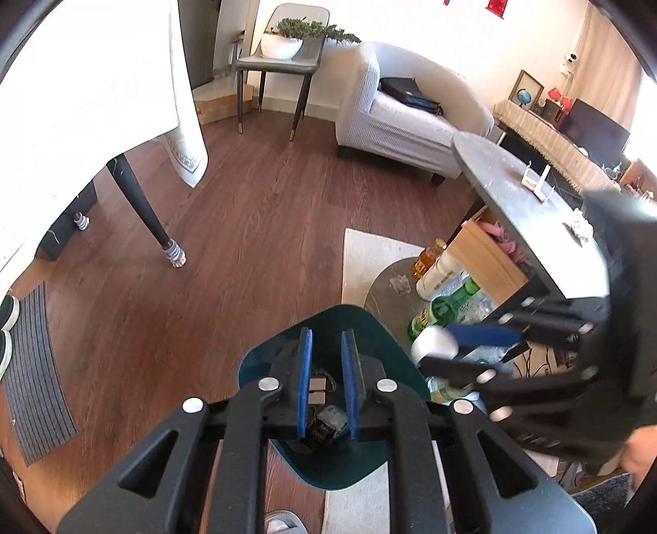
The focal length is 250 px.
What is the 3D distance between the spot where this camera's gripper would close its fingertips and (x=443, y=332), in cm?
8.8

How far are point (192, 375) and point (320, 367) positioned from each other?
0.315 metres

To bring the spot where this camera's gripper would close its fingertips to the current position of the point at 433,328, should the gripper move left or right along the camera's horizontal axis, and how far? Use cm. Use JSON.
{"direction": "right", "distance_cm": 7.5}

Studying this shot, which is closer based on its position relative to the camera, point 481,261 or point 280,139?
point 481,261

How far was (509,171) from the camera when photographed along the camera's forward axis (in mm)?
307

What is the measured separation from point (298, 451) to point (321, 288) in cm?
45.0

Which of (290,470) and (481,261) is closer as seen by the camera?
(481,261)

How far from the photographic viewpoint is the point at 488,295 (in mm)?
367

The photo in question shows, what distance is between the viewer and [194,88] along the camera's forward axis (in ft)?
5.560

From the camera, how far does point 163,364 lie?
0.498 m

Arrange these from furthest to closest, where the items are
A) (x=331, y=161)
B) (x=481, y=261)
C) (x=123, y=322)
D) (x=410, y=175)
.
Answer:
(x=410, y=175), (x=331, y=161), (x=123, y=322), (x=481, y=261)

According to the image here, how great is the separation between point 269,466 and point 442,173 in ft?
4.604

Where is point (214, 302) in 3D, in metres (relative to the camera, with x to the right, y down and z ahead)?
(-0.303, 0.081, 0.631)

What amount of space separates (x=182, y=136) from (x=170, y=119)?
66 mm

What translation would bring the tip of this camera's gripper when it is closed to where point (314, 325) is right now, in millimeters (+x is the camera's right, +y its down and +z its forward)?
(-18, 46, 248)

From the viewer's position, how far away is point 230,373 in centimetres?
53.8

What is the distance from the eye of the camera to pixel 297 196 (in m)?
0.957

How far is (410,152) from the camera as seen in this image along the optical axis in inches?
42.25

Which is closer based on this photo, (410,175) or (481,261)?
(481,261)

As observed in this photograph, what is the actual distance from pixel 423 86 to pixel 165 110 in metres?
1.463

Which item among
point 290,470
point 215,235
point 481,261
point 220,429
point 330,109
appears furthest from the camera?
point 330,109

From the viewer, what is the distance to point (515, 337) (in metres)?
0.128

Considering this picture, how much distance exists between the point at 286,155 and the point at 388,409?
124.8cm

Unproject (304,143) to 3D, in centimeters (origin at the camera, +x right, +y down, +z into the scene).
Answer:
(-11.7, -69.4, 123.9)

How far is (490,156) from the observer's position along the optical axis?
0.315 metres

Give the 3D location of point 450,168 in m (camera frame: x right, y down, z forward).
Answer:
(0.640, -0.537, 1.118)

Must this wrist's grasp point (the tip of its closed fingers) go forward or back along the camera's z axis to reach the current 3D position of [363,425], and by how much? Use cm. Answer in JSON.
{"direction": "back", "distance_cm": 5.8}
